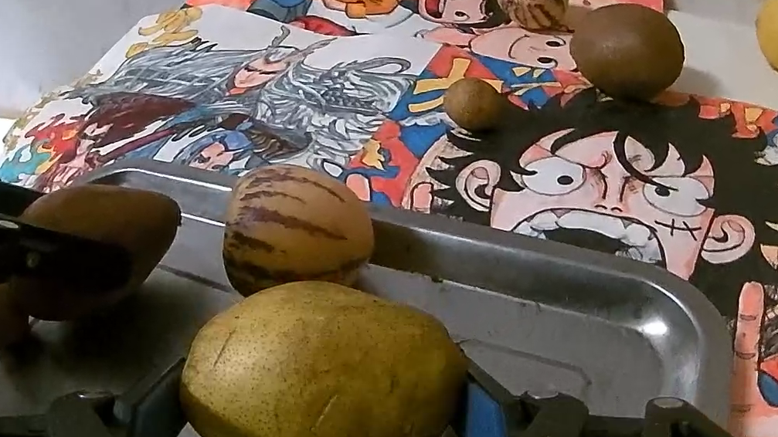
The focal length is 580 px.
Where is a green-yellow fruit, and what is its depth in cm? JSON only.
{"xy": [317, 384], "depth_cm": 11.3}
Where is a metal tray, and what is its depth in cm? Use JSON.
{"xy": [601, 329], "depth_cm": 17.5}
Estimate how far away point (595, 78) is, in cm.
27.8
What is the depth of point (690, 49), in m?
0.318
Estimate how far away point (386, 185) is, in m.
0.261
